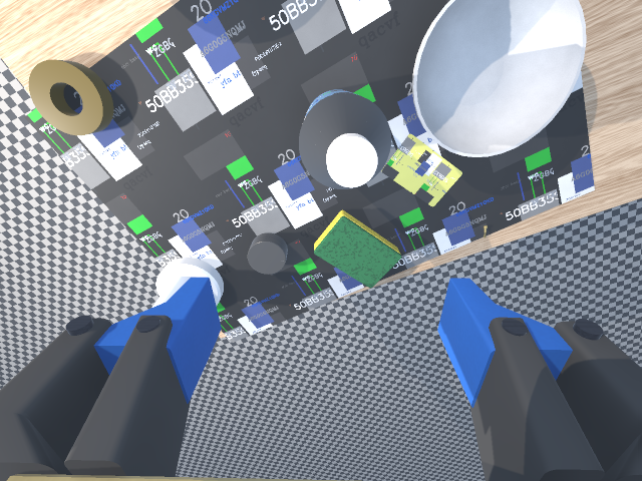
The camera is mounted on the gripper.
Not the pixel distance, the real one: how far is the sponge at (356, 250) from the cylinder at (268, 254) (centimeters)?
~11.5 centimeters
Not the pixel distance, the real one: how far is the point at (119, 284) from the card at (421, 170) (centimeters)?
~131.6 centimeters
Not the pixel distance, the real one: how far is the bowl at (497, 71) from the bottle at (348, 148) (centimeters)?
~25.5 centimeters
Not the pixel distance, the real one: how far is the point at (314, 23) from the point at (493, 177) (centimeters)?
~27.0 centimeters
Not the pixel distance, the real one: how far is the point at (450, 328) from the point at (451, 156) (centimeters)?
~33.1 centimeters
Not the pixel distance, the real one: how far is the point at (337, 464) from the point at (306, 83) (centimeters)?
~221.6 centimeters
